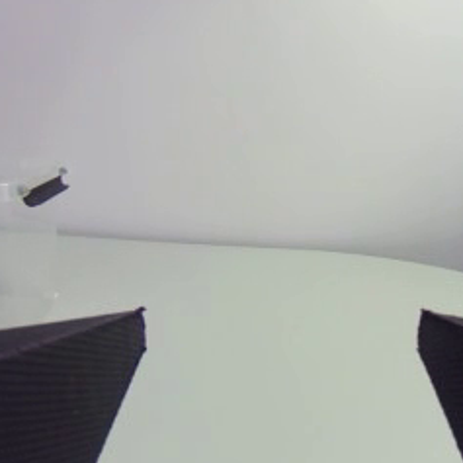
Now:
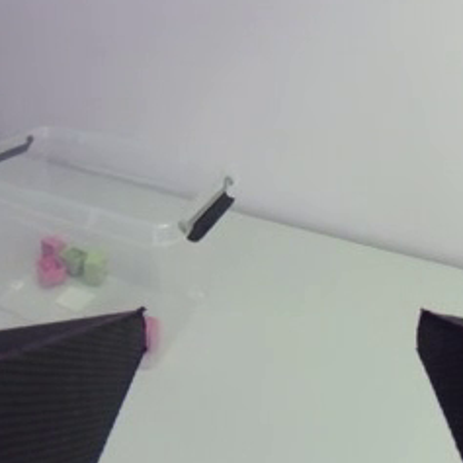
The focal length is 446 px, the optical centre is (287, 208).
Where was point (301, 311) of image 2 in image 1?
[152, 292]
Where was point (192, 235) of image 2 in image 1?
[29, 199]
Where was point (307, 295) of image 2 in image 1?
[157, 281]
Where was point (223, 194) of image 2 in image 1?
[58, 179]
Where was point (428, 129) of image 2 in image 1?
[247, 120]
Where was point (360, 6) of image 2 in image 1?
[171, 22]
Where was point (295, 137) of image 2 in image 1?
[129, 151]
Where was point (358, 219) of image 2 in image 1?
[199, 218]
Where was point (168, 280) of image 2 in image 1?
[15, 245]
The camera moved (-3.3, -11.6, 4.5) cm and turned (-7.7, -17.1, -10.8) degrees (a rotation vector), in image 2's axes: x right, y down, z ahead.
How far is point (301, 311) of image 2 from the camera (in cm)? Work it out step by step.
Same point in image 1: (152, 292)
Lens distortion: too large to triangulate
Estimated depth ≈ 55.5 cm
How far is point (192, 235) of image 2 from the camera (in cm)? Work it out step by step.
Same point in image 1: (29, 199)
Lens distortion: too large to triangulate
Estimated depth ≈ 36.4 cm
